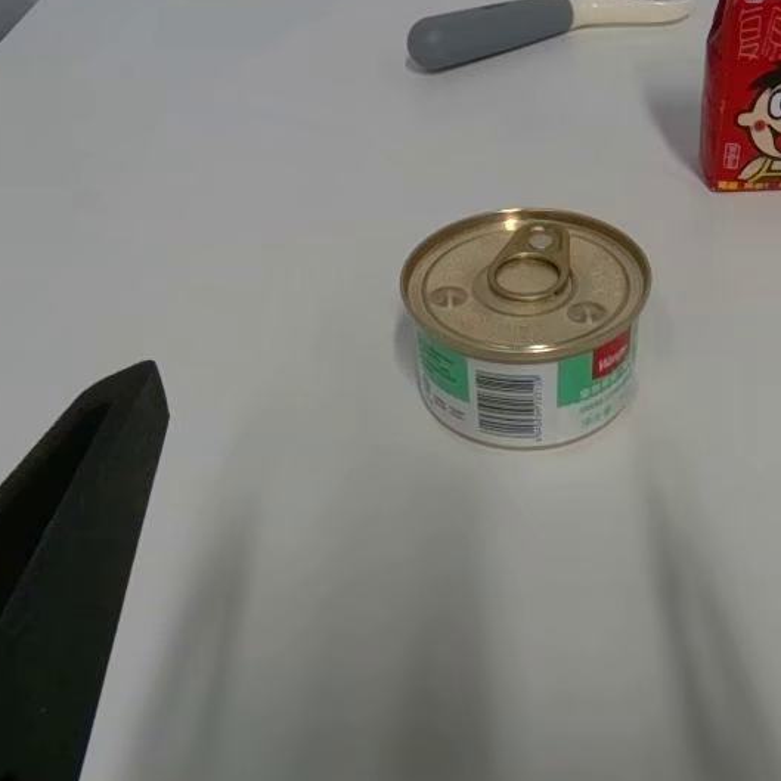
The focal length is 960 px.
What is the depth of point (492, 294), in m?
0.248
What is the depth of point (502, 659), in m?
0.211
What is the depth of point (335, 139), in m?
0.410
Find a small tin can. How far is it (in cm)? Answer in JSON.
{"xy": [526, 327], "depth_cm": 24.0}
